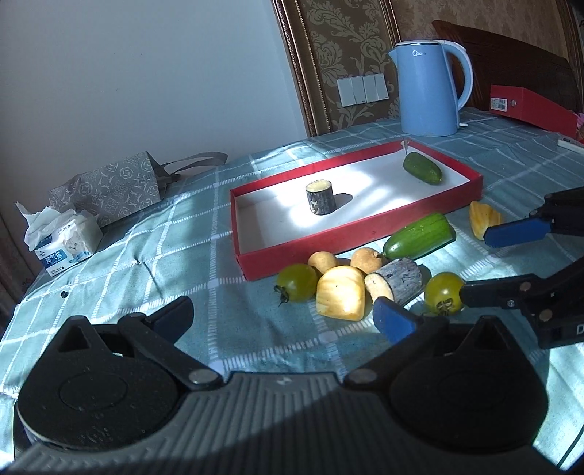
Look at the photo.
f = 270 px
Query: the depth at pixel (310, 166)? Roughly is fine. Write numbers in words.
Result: four hundred fifteen millimetres
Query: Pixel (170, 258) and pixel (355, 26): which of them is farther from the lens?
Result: pixel (355, 26)
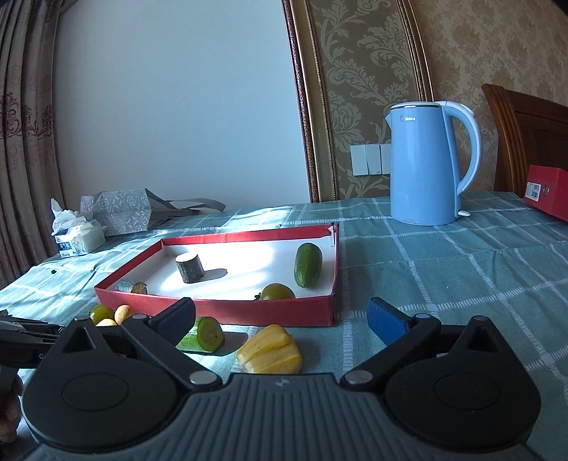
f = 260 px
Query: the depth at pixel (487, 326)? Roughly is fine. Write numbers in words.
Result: sixty-seven millimetres
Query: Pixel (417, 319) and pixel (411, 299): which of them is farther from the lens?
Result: pixel (411, 299)
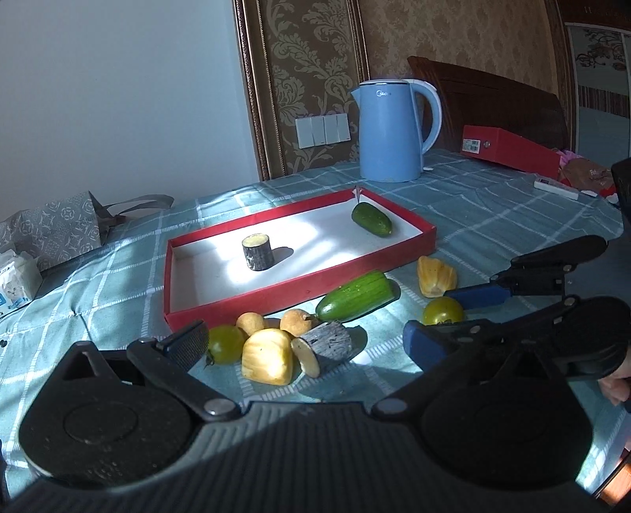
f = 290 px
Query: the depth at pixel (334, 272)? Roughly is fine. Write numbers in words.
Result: two hundred eighty-three millimetres
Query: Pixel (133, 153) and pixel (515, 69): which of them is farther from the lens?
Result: pixel (515, 69)
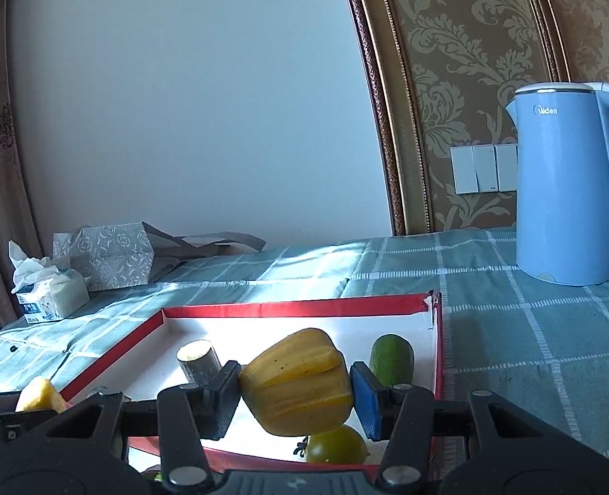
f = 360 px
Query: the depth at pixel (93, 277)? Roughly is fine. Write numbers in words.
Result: six hundred thirty-six millimetres
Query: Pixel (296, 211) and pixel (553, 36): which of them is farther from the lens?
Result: pixel (296, 211)
